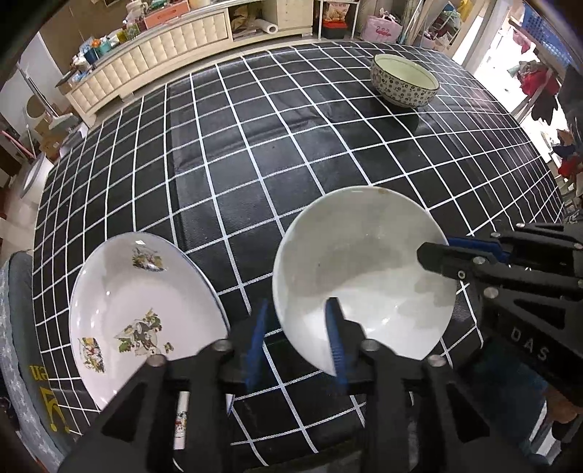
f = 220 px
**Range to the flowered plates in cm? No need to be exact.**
Around 15 centimeters

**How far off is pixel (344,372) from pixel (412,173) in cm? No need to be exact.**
Around 23 centimeters

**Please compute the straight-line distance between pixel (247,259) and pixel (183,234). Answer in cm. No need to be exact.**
Around 7 centimeters

